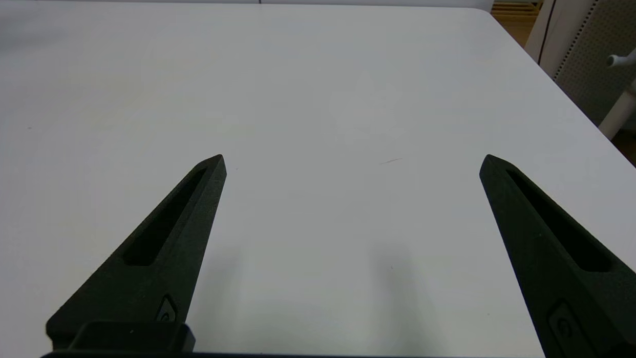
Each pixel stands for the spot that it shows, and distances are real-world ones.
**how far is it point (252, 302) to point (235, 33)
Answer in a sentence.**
In the real scene, point (252, 302) and point (235, 33) are separated by 397 millimeters, point to point.

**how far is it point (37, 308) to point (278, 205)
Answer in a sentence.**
In the real scene, point (37, 308) and point (278, 205) are separated by 158 millimeters, point to point.

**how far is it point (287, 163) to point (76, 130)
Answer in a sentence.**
In the real scene, point (287, 163) and point (76, 130) are separated by 205 millimeters, point to point.

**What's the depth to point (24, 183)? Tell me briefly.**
The distance between the lens and point (24, 183) is 263 millimeters.

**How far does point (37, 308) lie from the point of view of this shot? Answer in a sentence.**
Seen from the camera, point (37, 308) lies at a depth of 197 millimeters.

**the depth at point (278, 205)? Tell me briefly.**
Point (278, 205) lies at roughly 252 millimeters from the camera.

